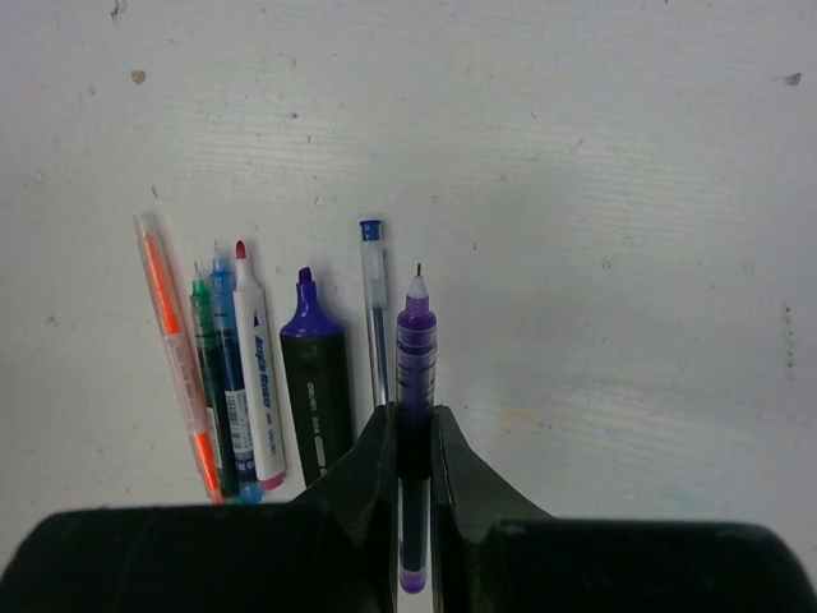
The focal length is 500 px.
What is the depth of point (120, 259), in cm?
22.8
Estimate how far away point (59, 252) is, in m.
0.233
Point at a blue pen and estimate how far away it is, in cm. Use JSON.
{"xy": [250, 492], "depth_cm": 23.5}
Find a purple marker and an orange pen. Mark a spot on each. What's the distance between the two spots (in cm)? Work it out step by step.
Purple marker: at (313, 339), depth ≈ 20.1 cm
Orange pen: at (160, 284), depth ≈ 21.9 cm
Offset across the image ≈ 7.5 cm
Depth offset = 21.9 − 20.1 = 1.8 cm
Distance = √(offset across the image² + depth offset²) = √(7.5² + 1.8²) = 7.7 cm
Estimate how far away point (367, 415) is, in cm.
22.1
